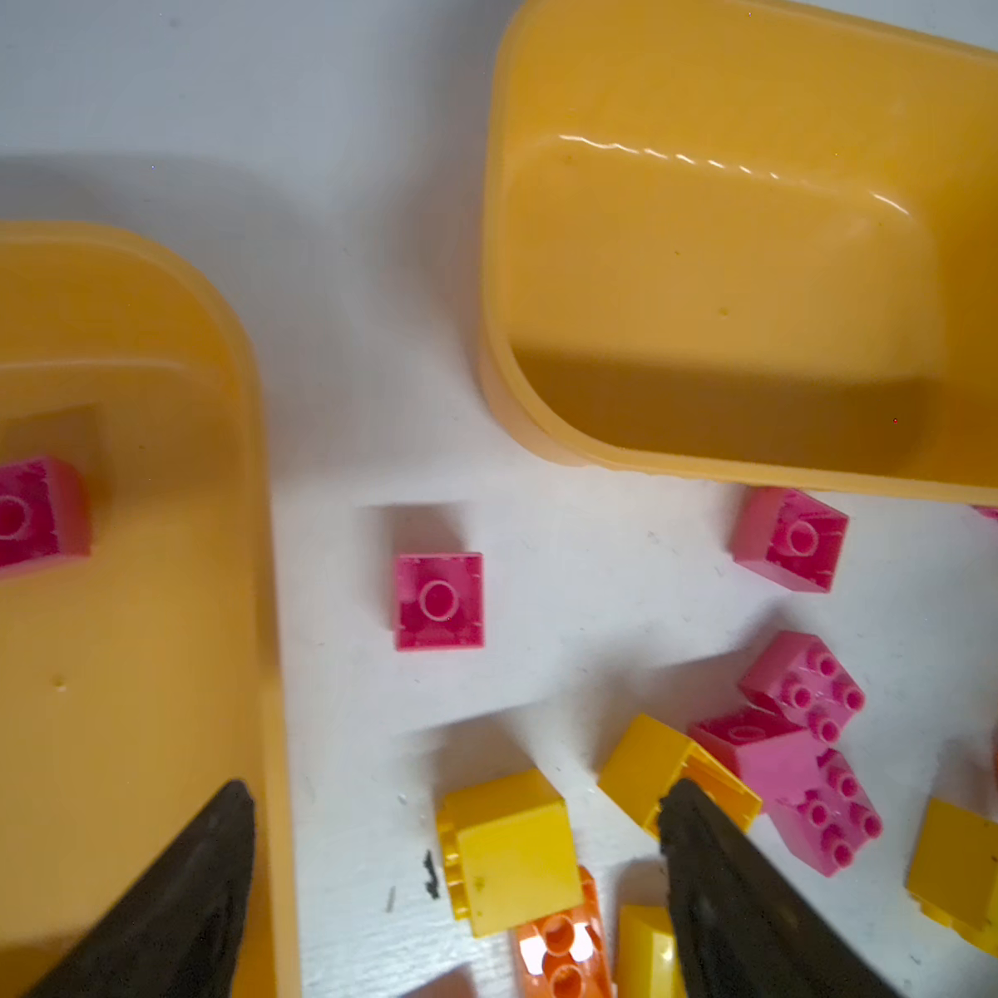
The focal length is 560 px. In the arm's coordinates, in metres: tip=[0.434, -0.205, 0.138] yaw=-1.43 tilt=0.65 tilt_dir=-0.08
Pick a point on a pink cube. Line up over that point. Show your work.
Pink cube: at (12, 507)
Spot straight below the gripper: (395, 686)
Offset right in the picture ≈ -0.125 m
Offset up in the picture ≈ 0.059 m
Picture right, in the arm's axes = (cos(yaw), sin(yaw)) = (cos(-1.43), sin(-1.43)) = (0.140, -0.990)
Picture up, in the arm's axes = (-sin(yaw), cos(yaw)) = (0.990, 0.140)
Move = offset right × picture right + offset up × picture up = -0.125 × (0.140, -0.990) + 0.059 × (0.990, 0.140) = (0.041, 0.132) m
Target = tip + move = (0.434, -0.205) + (0.041, 0.132) = (0.475, -0.073) m
Distance to move = √(0.041² + 0.132²) = 0.138 m
Lined up before moving (within 0.02 m)? 0.138 ≥ 0.02, so no
